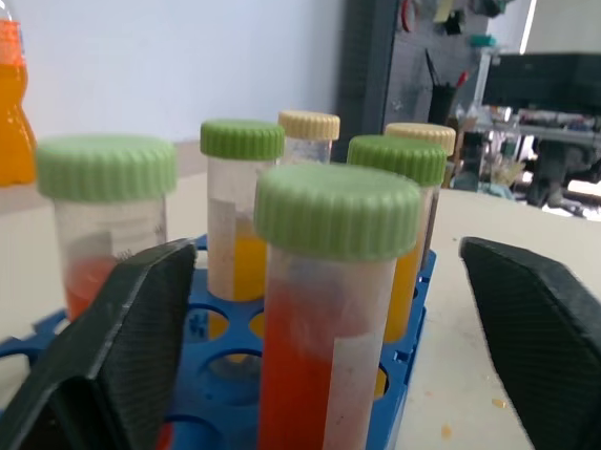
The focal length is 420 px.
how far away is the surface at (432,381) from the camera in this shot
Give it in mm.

210 mm.

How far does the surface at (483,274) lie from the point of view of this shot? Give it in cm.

9.1 cm.

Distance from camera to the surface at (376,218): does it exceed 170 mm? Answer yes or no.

No.

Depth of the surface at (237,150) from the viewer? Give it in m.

0.152 m.

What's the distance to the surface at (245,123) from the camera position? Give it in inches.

6.3 in.

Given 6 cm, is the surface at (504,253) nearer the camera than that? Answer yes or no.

No.

